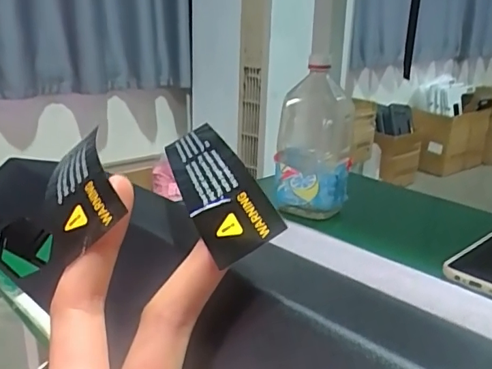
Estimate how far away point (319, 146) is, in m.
0.67
